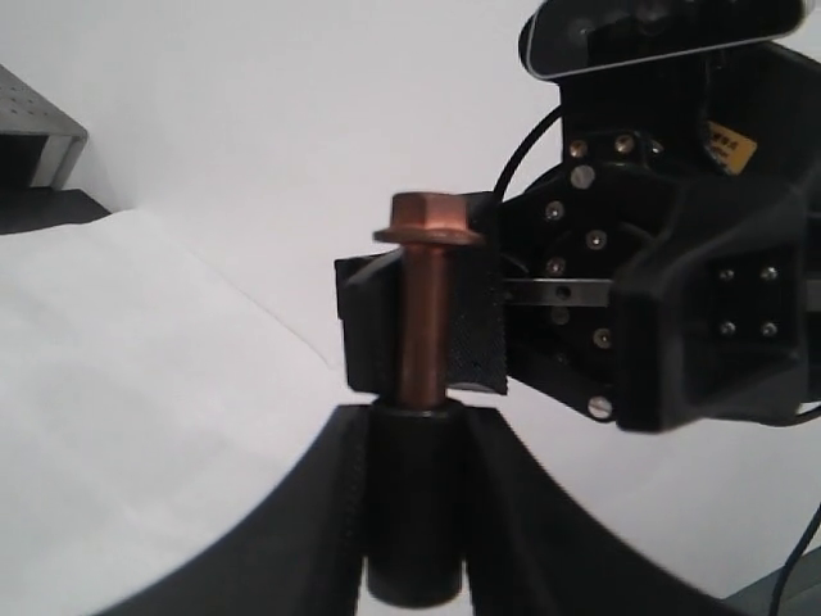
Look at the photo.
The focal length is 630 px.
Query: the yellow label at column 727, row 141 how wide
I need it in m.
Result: The yellow label at column 727, row 141: about 0.010m.
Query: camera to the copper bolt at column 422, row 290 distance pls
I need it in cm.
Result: It's 10.9cm away.
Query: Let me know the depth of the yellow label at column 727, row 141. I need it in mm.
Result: Maybe 158mm.
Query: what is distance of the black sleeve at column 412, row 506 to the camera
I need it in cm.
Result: It's roughly 10.2cm from the lens.
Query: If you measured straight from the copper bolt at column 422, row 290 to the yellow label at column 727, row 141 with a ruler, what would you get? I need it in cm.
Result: Roughly 9.7cm in a straight line.
